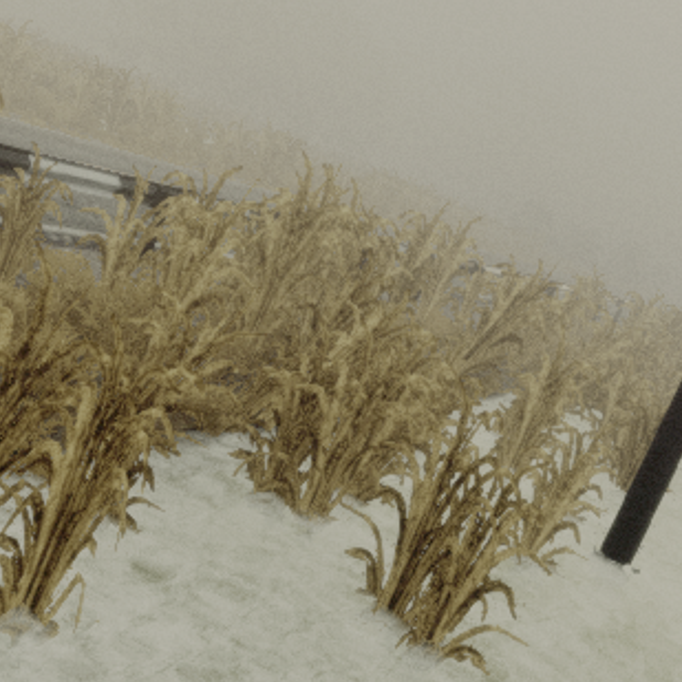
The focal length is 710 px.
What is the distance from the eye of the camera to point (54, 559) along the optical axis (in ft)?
12.0

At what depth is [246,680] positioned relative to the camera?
13.9ft

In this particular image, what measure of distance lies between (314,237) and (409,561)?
10.6 ft

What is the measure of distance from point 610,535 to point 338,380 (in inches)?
124

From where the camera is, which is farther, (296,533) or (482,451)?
(482,451)

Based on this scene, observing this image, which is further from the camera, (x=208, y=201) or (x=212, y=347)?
(x=208, y=201)

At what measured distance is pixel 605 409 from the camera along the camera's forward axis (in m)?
9.83

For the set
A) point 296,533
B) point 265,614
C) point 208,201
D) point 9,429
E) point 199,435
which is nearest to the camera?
point 9,429

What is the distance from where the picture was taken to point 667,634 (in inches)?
252

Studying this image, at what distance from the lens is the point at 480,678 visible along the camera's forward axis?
194 inches

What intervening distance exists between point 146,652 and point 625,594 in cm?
463

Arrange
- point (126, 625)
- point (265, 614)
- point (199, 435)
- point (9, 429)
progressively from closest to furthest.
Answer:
1. point (9, 429)
2. point (126, 625)
3. point (265, 614)
4. point (199, 435)

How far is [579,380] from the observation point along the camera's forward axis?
10086 mm

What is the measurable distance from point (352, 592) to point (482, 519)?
1436 mm

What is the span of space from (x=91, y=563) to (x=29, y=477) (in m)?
0.65

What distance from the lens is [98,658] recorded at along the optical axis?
405cm

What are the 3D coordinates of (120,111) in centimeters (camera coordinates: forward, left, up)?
(1959, 584, 633)

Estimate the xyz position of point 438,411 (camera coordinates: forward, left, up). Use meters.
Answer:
(6.23, -0.88, -0.58)

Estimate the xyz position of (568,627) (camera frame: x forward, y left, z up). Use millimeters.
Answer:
(5889, -1884, -2286)

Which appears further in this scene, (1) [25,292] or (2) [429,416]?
(1) [25,292]

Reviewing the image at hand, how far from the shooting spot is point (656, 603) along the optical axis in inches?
271

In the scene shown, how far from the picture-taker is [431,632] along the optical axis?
14.6 feet
